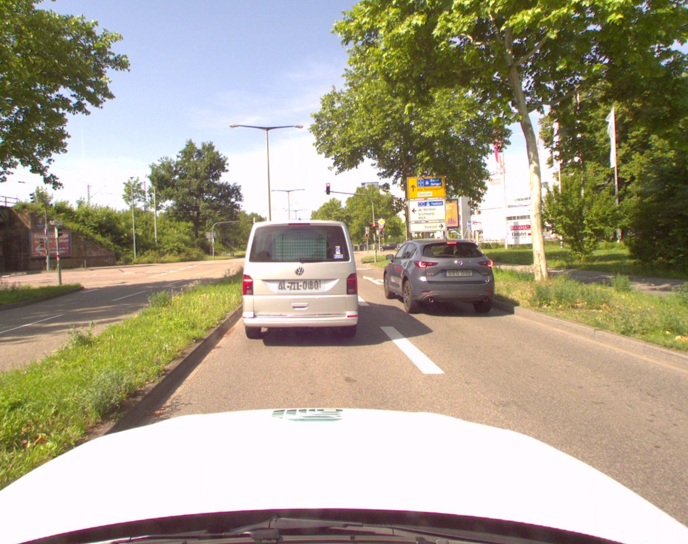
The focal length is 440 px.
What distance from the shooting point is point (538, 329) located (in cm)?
818

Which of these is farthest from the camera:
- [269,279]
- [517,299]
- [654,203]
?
[654,203]

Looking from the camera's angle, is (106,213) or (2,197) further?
(106,213)

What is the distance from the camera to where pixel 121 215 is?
64286mm

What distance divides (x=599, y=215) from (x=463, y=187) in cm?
689

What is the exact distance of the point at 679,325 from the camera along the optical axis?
22.5 ft

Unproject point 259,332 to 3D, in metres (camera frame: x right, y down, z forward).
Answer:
(-1.43, 0.98, 7.19)

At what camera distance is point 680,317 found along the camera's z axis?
8254mm

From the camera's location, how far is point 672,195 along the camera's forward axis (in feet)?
54.6

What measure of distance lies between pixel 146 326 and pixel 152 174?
76809mm

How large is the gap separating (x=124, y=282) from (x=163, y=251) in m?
32.6

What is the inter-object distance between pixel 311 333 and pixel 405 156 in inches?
747

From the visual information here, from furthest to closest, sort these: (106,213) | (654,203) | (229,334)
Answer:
(106,213), (654,203), (229,334)

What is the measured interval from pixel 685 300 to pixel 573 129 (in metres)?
7.42

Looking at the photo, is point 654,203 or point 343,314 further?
point 654,203

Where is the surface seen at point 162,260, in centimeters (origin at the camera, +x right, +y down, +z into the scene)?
(-2253, -138, 5182)

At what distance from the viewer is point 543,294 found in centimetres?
1000

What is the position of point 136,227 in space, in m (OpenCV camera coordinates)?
(-27.30, -5.69, 54.18)

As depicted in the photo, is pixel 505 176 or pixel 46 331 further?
pixel 505 176

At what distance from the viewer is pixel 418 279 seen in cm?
932

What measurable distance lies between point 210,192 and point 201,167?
4.75m

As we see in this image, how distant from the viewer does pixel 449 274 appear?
29.4ft

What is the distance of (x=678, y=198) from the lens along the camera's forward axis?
51.0ft
